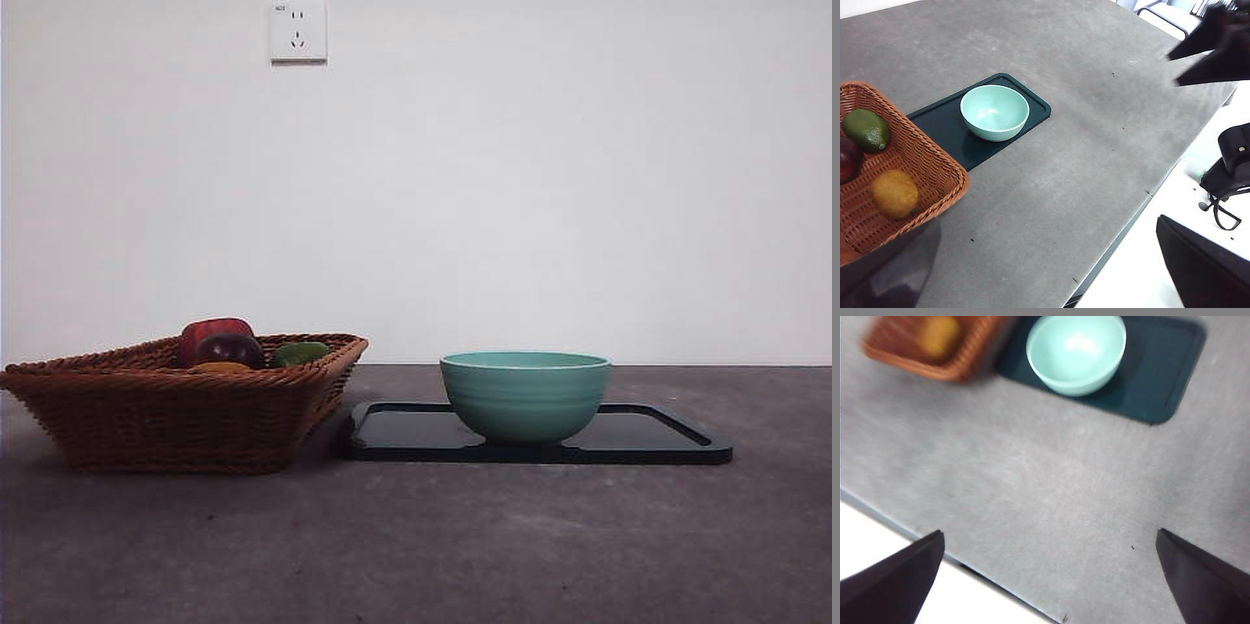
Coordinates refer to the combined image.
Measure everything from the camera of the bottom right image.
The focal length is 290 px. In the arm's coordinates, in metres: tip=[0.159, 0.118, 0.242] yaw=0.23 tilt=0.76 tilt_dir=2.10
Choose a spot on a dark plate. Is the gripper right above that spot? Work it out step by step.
Dark plate: at (1160, 373)
Spot straight below the gripper: (1101, 561)
Error right in the image ≈ 0.086 m
Error up in the image ≈ 0.230 m
Image right, in the arm's axes = (cos(yaw), sin(yaw)) = (cos(0.23), sin(0.23)) = (0.974, 0.228)
Image up, in the arm's axes = (-sin(yaw), cos(yaw)) = (-0.228, 0.974)
Move = error right · image right + error up · image up = 0.086 · (0.974, 0.228) + 0.230 · (-0.228, 0.974) = (0.031, 0.244) m
Goal = tip + move = (0.159, 0.118) + (0.031, 0.244) = (0.190, 0.362) m
Distance to move = √(0.031² + 0.244²) = 0.246 m
Lined up (within 0.02 m)? 0.246 ≥ 0.02, so no
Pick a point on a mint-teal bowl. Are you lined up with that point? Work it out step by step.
Mint-teal bowl: at (1076, 351)
Spot straight below the gripper: (1101, 561)
Error right in the image ≈ -0.020 m
Error up in the image ≈ 0.275 m
Image right, in the arm's axes = (cos(yaw), sin(yaw)) = (cos(0.23), sin(0.23)) = (0.974, 0.228)
Image up, in the arm's axes = (-sin(yaw), cos(yaw)) = (-0.228, 0.974)
Move = error right · image right + error up · image up = -0.020 · (0.974, 0.228) + 0.275 · (-0.228, 0.974) = (-0.082, 0.263) m
Goal = tip + move = (0.159, 0.118) + (-0.082, 0.263) = (0.077, 0.381) m
Distance to move = √((-0.082)² + 0.263²) = 0.275 m
Lined up (within 0.02 m)? 0.275 ≥ 0.02, so no
